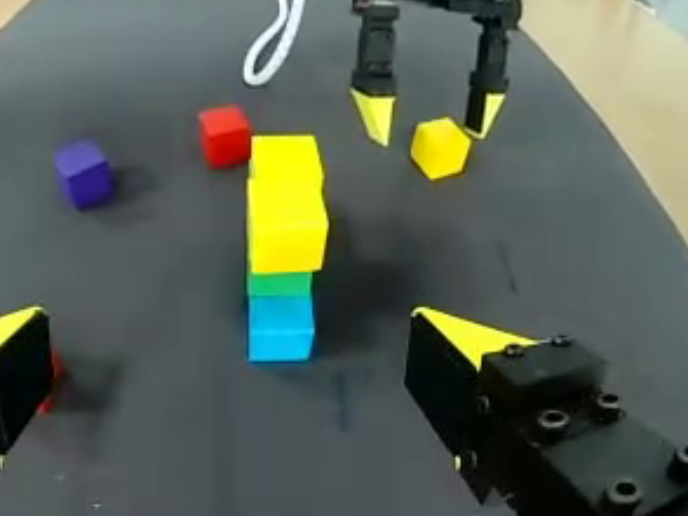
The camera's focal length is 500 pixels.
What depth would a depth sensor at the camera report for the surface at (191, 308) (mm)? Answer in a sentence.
That's 265 mm.
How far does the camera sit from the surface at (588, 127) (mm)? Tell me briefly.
About 440 mm.
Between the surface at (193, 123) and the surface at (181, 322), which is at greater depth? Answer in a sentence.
The surface at (193, 123) is further away.
